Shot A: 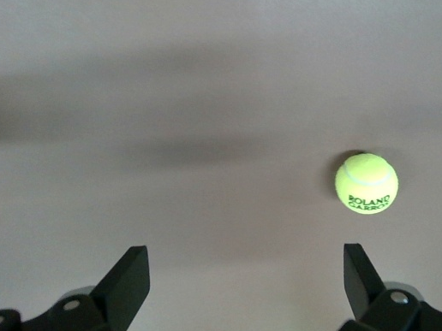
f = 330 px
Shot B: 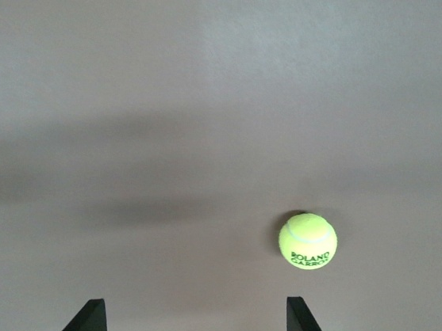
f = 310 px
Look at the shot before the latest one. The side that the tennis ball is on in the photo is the right.
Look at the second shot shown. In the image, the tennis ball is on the right.
